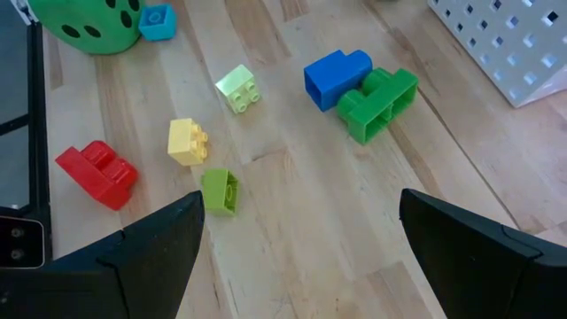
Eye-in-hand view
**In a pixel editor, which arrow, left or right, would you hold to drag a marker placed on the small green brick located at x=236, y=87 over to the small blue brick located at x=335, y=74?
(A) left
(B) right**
(B) right

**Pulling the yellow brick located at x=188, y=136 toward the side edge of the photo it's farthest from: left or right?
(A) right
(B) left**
(A) right

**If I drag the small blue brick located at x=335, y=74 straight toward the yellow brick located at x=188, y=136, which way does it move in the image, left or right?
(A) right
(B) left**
(B) left

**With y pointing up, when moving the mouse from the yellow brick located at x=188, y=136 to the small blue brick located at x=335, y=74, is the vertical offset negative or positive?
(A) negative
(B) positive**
(B) positive

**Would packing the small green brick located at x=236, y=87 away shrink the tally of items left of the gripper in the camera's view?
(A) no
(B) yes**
(B) yes

